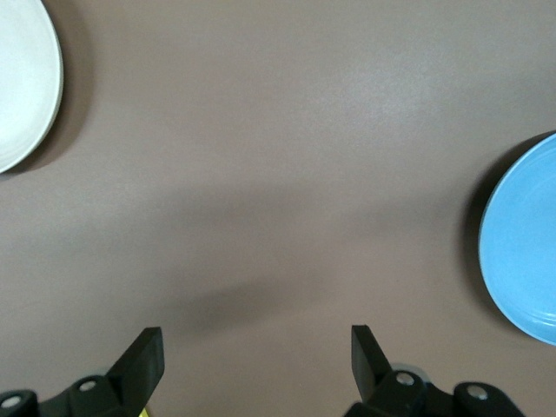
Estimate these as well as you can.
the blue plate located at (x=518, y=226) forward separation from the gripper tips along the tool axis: 13.4 cm.
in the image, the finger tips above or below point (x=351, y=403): Above.
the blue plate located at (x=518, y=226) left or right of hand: Right.
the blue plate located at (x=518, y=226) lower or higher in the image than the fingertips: Higher.
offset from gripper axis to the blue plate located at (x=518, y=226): Right: 22.4 cm, up: 3.0 cm.
